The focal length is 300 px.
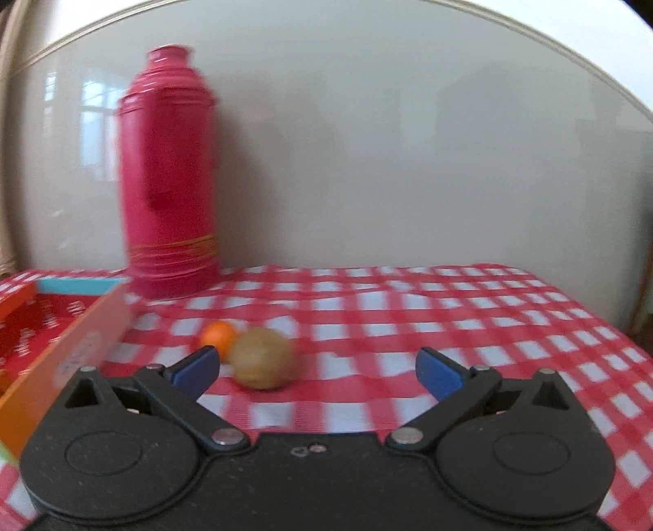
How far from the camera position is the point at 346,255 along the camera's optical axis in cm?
52.8

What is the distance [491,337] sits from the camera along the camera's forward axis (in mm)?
294

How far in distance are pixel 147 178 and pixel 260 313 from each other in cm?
21.8

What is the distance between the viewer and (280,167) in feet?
1.562

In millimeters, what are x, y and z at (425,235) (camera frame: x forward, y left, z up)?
(521, -193, 75)

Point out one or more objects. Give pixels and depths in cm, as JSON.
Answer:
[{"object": "large brown kiwi", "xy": [261, 364], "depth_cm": 22.4}, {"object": "thermos", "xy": [169, 172], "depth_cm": 32.8}, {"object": "table", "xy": [469, 319], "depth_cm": 33.3}, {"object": "box", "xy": [69, 347], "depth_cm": 18.4}]

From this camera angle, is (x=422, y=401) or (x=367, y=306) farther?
(x=367, y=306)

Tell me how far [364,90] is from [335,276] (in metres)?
0.317

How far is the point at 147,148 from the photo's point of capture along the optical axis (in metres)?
0.299

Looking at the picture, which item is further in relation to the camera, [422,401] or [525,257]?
[525,257]

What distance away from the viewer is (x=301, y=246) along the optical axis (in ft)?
1.706

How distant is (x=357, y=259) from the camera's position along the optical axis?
530 millimetres

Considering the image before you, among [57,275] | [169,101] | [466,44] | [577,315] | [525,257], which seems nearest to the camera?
[169,101]

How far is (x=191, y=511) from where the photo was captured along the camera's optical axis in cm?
3.5

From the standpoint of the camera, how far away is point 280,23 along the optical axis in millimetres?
387

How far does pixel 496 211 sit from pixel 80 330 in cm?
65.8

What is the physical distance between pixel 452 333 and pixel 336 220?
0.281 metres

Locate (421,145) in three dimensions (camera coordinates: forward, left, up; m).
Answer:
(0.469, -0.178, 0.229)
